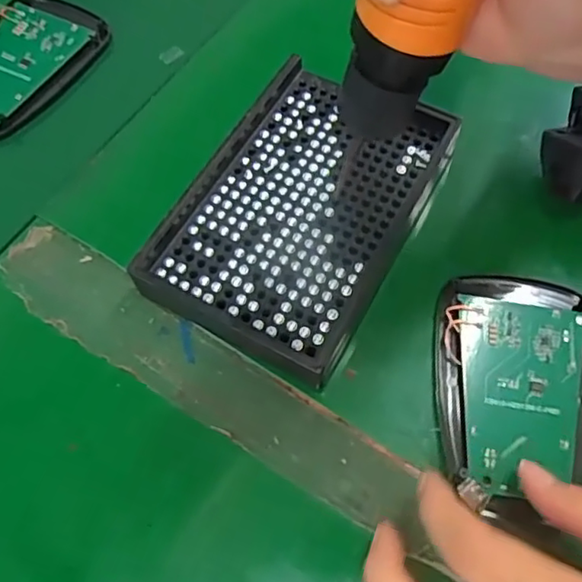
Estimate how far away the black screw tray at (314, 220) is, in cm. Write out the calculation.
Edge pixels: (417, 105), (268, 365)
Physical span: about 13.6 cm
Span in pixels = sqrt((417 - 268)^2 + (365 - 105)^2) = 300 px
Focal length: about 610 px
Depth = focal length * physical span / span in pixels = 610 * 13.6 / 300 = 27.7 cm
